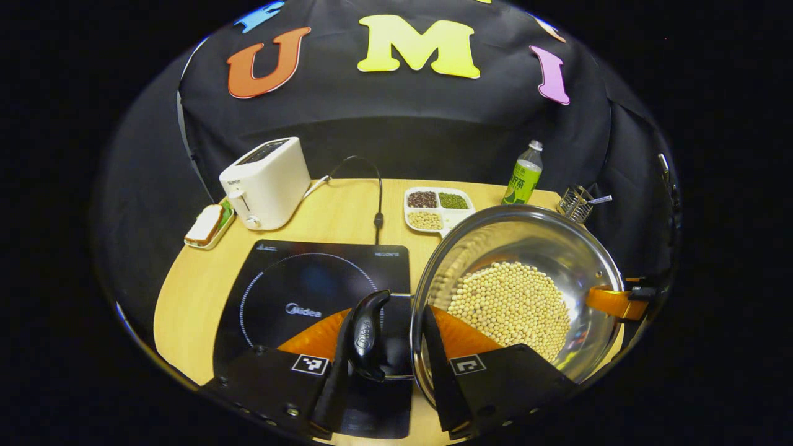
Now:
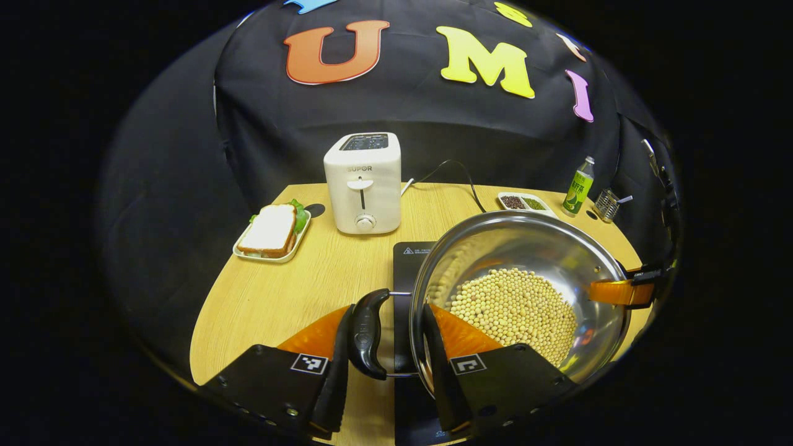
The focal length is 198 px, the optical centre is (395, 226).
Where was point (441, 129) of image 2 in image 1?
[359, 124]
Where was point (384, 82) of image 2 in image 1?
[304, 86]
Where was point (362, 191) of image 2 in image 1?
[241, 198]
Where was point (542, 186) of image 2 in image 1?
[495, 178]
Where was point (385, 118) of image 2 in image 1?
[305, 120]
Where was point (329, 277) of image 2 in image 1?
[228, 261]
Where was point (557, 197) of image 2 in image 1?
[505, 194]
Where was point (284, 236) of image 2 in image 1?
[209, 230]
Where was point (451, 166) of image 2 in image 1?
[373, 160]
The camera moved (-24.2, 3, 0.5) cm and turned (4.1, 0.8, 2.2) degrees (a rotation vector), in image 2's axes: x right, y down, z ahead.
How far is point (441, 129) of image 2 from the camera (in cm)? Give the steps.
Match in image 1: (359, 124)
Lens distortion: too large to triangulate
Depth: about 47.5 cm
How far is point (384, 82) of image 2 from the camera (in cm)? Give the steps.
Match in image 1: (304, 86)
Lens distortion: too large to triangulate
Depth: about 38.6 cm
